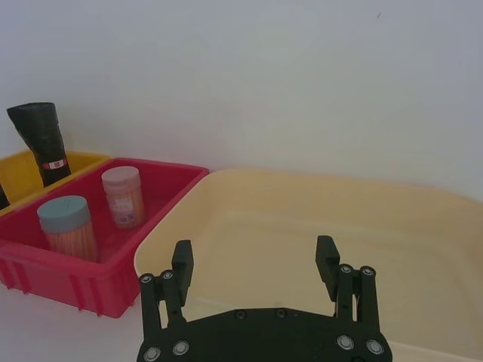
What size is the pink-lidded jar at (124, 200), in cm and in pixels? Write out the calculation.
True size ≈ 8.9 cm
Edge pixels: (118, 166), (130, 228)
Apparent size = √((130 - 118)² + (228 - 166)²) = 63 px
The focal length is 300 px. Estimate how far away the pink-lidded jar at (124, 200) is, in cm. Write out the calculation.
Distance from the camera = focal length · true size / apparent size = 300 · 8.9 / 63 = 42.4 cm
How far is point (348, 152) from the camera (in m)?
0.400
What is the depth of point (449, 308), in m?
0.300
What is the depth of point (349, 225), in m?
0.415
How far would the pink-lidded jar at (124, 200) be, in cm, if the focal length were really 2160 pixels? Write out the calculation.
Distance from the camera = focal length · true size / apparent size = 2160 · 8.9 / 63 = 305.1 cm
